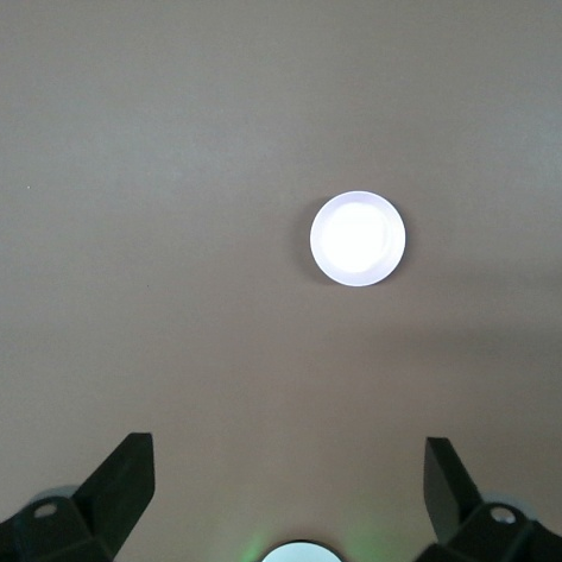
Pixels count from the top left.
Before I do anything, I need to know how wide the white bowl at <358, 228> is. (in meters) 0.122
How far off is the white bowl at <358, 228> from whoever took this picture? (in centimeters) 61.6
